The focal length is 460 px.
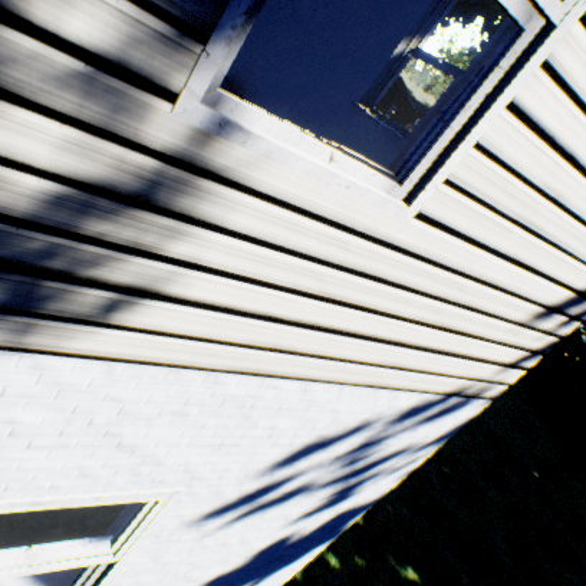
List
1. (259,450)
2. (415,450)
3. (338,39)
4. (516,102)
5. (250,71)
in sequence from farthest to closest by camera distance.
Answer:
(250,71)
(338,39)
(415,450)
(259,450)
(516,102)

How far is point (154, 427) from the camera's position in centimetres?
215

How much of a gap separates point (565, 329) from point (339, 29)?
4.39 meters

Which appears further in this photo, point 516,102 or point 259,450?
point 259,450

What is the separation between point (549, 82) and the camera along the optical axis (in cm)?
160

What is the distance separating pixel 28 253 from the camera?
1297mm

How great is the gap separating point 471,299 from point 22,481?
228cm

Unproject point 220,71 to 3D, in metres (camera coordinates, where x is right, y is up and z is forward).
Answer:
(-0.20, 0.60, 1.17)

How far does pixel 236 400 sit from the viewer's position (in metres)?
2.26

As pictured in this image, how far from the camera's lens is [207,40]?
3.51 feet

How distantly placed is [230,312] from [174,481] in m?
1.28

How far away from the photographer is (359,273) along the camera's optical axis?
76.6 inches

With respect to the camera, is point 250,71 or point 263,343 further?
point 250,71

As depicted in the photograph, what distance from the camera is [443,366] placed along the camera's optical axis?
2.87m

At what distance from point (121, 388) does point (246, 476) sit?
1283 mm

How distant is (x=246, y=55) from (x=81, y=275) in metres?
7.03

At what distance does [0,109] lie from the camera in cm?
101

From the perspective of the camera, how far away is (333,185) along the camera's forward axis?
5.05ft

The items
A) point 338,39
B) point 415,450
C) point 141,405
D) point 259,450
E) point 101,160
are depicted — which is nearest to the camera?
point 101,160

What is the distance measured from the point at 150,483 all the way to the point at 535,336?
8.15ft

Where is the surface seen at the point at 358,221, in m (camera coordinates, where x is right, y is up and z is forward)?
(0.24, 0.27, 1.73)

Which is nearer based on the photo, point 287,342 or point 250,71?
point 287,342

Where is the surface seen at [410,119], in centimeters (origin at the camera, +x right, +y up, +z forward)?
(1375, 2056, 5287)
